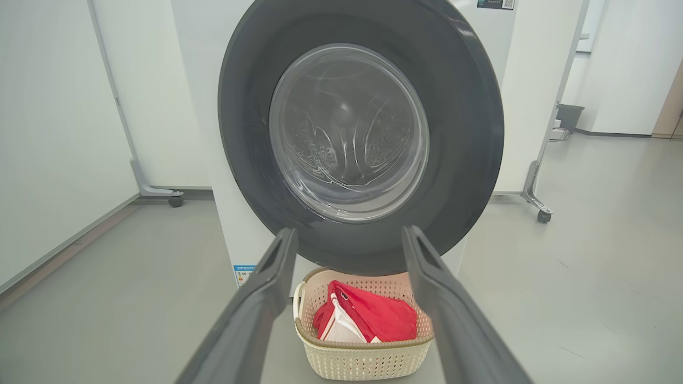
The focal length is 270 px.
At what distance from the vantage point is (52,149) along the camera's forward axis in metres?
0.78

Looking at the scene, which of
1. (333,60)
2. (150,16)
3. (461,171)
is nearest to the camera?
(461,171)

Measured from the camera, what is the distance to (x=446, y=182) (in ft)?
1.22

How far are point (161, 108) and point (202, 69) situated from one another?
680 millimetres

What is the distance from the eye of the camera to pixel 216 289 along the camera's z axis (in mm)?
678

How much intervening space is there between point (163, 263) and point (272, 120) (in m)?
0.55

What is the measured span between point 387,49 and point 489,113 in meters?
0.16

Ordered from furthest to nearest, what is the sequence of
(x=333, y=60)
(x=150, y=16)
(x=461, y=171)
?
(x=150, y=16) > (x=333, y=60) > (x=461, y=171)

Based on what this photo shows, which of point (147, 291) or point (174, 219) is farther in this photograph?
point (174, 219)

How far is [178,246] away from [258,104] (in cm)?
58.4

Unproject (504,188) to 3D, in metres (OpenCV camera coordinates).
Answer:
(0.748, -0.016, 1.196)

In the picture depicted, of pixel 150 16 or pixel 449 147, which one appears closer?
pixel 449 147

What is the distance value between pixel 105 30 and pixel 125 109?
0.27 meters

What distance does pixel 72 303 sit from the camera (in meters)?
0.57

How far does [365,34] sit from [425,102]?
0.13 m

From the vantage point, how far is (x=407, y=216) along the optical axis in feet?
1.38

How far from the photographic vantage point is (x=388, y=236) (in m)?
0.44

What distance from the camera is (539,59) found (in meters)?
0.98

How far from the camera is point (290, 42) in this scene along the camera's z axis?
456 mm

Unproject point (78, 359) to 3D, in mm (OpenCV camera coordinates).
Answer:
(-494, 313, 464)

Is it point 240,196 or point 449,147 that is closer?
point 449,147

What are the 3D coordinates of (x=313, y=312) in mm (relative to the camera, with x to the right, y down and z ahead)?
(-59, 260, 561)

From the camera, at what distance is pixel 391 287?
60.8 centimetres
